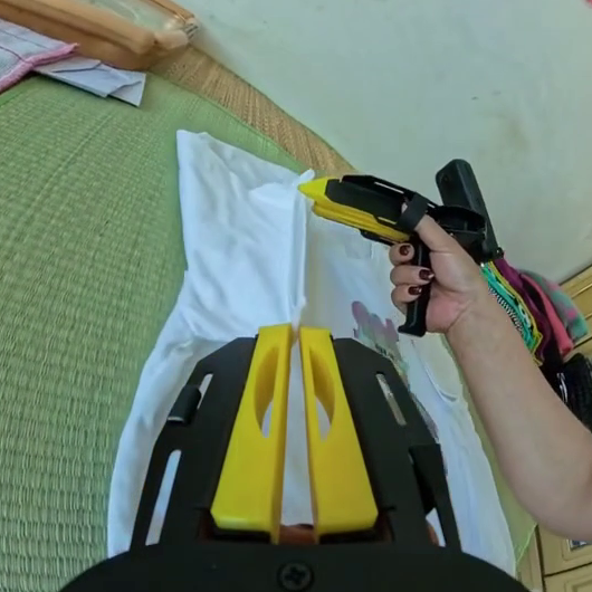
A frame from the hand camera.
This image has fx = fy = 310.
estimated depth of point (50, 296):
200 mm
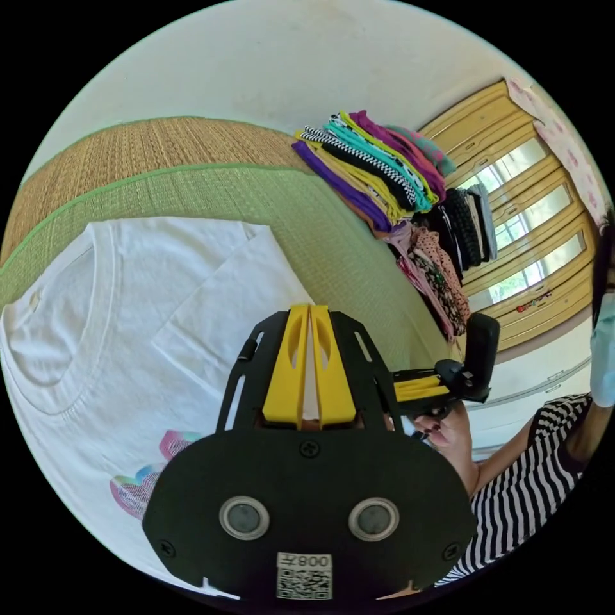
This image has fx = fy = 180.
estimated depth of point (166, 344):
161 mm
